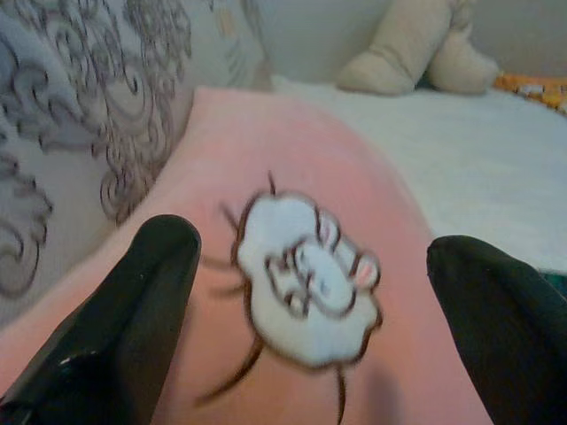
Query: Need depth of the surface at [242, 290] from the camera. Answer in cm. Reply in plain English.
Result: The estimated depth of the surface at [242, 290] from the camera is 14.2cm.
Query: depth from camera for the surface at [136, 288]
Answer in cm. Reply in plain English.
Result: From the viewpoint of this photo, the surface at [136, 288] is 6.8cm away.
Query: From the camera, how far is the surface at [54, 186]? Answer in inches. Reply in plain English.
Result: The camera is separated from the surface at [54, 186] by 6.5in.
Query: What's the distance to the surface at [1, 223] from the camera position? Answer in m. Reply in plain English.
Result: From where the picture was taken, the surface at [1, 223] is about 0.137m away.
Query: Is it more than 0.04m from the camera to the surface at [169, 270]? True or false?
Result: True
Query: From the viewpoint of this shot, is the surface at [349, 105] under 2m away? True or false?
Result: True
